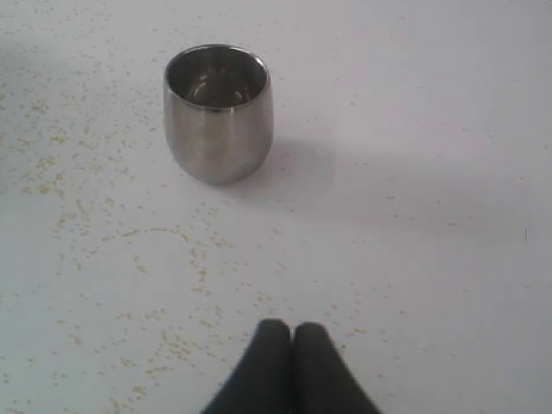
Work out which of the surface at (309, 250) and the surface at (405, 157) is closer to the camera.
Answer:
The surface at (309, 250)
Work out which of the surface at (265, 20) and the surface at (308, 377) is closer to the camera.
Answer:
The surface at (308, 377)
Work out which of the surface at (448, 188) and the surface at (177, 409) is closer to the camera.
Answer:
The surface at (177, 409)
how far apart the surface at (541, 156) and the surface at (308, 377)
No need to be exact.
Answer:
0.42 meters
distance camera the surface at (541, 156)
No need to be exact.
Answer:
0.45 meters
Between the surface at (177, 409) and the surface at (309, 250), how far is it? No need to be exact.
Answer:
0.13 meters
